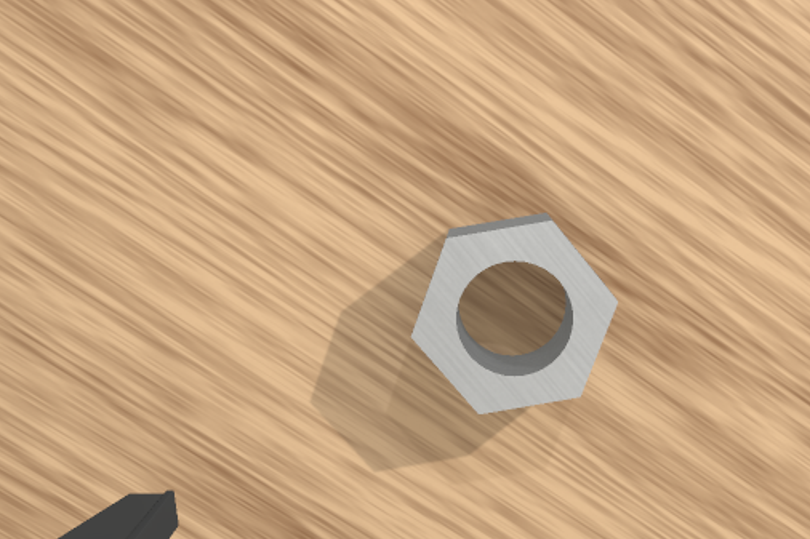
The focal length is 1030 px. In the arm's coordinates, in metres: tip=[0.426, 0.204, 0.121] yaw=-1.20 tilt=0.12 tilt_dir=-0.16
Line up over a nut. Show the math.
Nut: pixel (533, 368)
Where the gripper would land: (530, 379)
Error right in the picture ≈ 0.000 m
Error up in the picture ≈ 0.001 m
Picture right, in the arm's axes = (cos(yaw), sin(yaw)) = (cos(-1.20), sin(-1.20)) = (0.362, -0.932)
Picture up, in the arm's axes = (-sin(yaw), cos(yaw)) = (0.932, 0.362)
Move = error right × picture right + error up × picture up = 0.000 × (0.362, -0.932) + 0.001 × (0.932, 0.362) = (0.001, 0.000) m
Goal = tip + move = (0.426, 0.204) + (0.001, 0.000) = (0.427, 0.204) m
Length of the move = √(0.001² + 0.000²) = 0.001 m
Lined up before moving (within 0.02 m)? 0.001 < 0.02, so yes
